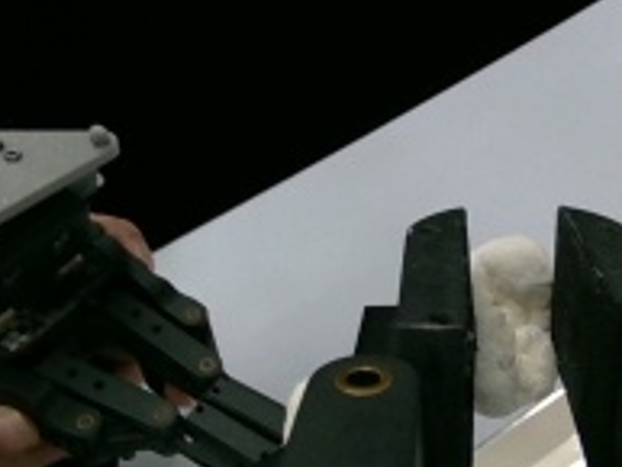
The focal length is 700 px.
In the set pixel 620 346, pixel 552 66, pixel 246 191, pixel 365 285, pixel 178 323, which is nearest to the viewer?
pixel 620 346

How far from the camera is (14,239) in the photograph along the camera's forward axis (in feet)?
0.798

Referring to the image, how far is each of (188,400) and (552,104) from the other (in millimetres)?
328

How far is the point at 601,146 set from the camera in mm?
399

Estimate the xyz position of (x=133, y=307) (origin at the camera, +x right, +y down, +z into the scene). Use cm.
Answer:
(-6.0, 2.6, 26.3)

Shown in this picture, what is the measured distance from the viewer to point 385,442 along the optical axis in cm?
5.9

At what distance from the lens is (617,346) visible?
0.069 metres

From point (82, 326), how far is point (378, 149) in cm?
31.8

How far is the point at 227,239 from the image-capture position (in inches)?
20.91

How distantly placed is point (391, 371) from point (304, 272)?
1.241ft

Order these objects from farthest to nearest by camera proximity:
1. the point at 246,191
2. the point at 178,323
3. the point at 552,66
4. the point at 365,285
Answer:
the point at 246,191
the point at 552,66
the point at 365,285
the point at 178,323

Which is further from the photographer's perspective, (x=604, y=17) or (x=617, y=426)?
(x=604, y=17)

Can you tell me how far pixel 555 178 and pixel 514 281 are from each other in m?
0.325

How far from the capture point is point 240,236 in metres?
0.524

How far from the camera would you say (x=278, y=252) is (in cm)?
48.0

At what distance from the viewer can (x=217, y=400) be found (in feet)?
0.816

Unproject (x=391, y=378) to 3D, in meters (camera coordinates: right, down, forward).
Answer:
(0.008, 0.014, 0.068)

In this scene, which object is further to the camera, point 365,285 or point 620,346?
point 365,285

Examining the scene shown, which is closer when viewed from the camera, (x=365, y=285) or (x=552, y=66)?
(x=365, y=285)

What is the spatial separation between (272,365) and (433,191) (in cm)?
15.2

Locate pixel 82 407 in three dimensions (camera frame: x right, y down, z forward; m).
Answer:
(-0.072, 0.057, 0.248)

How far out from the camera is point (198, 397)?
256 millimetres
